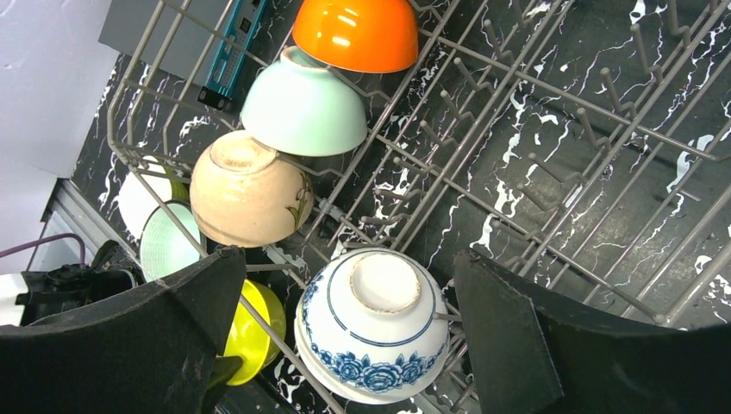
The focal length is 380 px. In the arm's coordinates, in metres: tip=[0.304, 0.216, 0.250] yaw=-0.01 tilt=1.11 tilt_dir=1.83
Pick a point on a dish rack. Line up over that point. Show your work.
Dish rack: at (389, 230)
Where the gripper would land: (470, 264)
Error right in the image ≈ -0.083 m
Error up in the image ≈ 0.037 m
Image right, in the arm's axes = (cos(yaw), sin(yaw)) = (cos(-0.01), sin(-0.01)) = (1.000, -0.010)
Image up, in the arm's axes = (-sin(yaw), cos(yaw)) = (0.010, 1.000)
Move = error right × image right + error up × image up = -0.083 × (1.000, -0.010) + 0.037 × (0.010, 1.000) = (-0.083, 0.038) m
New position = tip + move = (0.304, 0.216) + (-0.083, 0.038) = (0.221, 0.254) m
Length of the move = √((-0.083)² + 0.038²) = 0.091 m
Lined up before the move (within 0.02 m)? 0.091 ≥ 0.02, so no
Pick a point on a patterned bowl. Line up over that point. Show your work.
Patterned bowl: at (377, 338)
Where the gripper would land: (470, 264)
Error right in the image ≈ -0.030 m
Error up in the image ≈ -0.047 m
Image right, in the arm's axes = (cos(yaw), sin(yaw)) = (cos(-0.01), sin(-0.01)) = (1.000, -0.010)
Image up, in the arm's axes = (-sin(yaw), cos(yaw)) = (0.010, 1.000)
Move = error right × image right + error up × image up = -0.030 × (1.000, -0.010) + (-0.047) × (0.010, 1.000) = (-0.030, -0.047) m
New position = tip + move = (0.304, 0.216) + (-0.030, -0.047) = (0.274, 0.169) m
Length of the move = √((-0.030)² + (-0.047)²) = 0.056 m
Lined up before the move (within 0.02 m)? 0.056 ≥ 0.02, so no
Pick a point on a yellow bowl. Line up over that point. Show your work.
Yellow bowl: at (250, 344)
Where the gripper would land: (470, 264)
Error right in the image ≈ -0.215 m
Error up in the image ≈ -0.080 m
Image right, in the arm's axes = (cos(yaw), sin(yaw)) = (cos(-0.01), sin(-0.01)) = (1.000, -0.010)
Image up, in the arm's axes = (-sin(yaw), cos(yaw)) = (0.010, 1.000)
Move = error right × image right + error up × image up = -0.215 × (1.000, -0.010) + (-0.080) × (0.010, 1.000) = (-0.216, -0.078) m
New position = tip + move = (0.304, 0.216) + (-0.216, -0.078) = (0.088, 0.138) m
Length of the move = √((-0.216)² + (-0.078)²) = 0.230 m
Lined up before the move (within 0.02 m)? 0.230 ≥ 0.02, so no
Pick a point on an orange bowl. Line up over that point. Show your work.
Orange bowl: at (356, 34)
Where the gripper would land: (470, 264)
Error right in the image ≈ -0.057 m
Error up in the image ≈ 0.183 m
Image right, in the arm's axes = (cos(yaw), sin(yaw)) = (cos(-0.01), sin(-0.01)) = (1.000, -0.010)
Image up, in the arm's axes = (-sin(yaw), cos(yaw)) = (0.010, 1.000)
Move = error right × image right + error up × image up = -0.057 × (1.000, -0.010) + 0.183 × (0.010, 1.000) = (-0.055, 0.184) m
New position = tip + move = (0.304, 0.216) + (-0.055, 0.184) = (0.249, 0.400) m
Length of the move = √((-0.055)² + 0.184²) = 0.192 m
Lined up before the move (within 0.02 m)? 0.192 ≥ 0.02, so no
